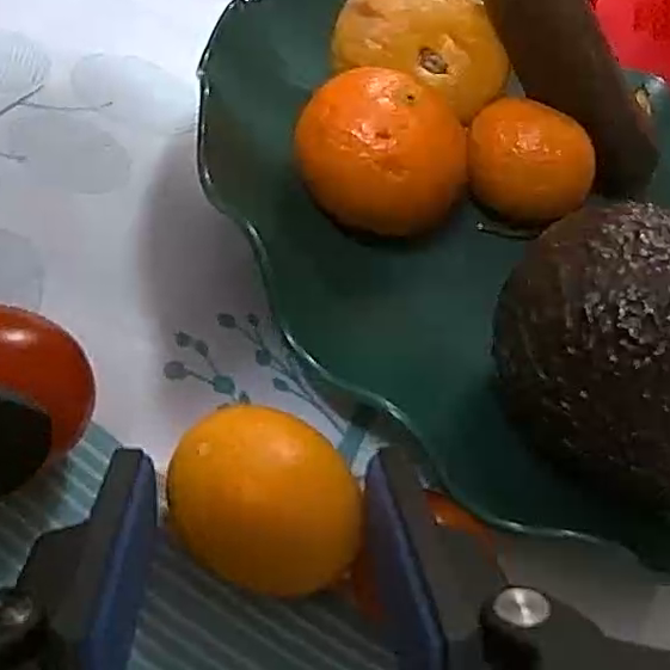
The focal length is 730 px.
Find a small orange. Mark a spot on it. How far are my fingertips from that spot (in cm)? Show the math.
Where the fingertips would meet: pixel (265, 479), depth ≈ 12.9 cm
Small orange: pixel (263, 497), depth ≈ 11.1 cm
Ahead = object depth - fingertip depth = 11.1 - 12.9 = -1.8 cm
Right of the fingertips ≈ 0.0 cm
Down from the fingertips ≈ -0.2 cm
Distance = √(ahead² + right² + down²) = √((-1.8)² + 0.0² + (-0.2)²) = 1.8 cm
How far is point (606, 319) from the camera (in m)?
0.132
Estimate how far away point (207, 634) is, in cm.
12.0
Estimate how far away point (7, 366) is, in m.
0.116
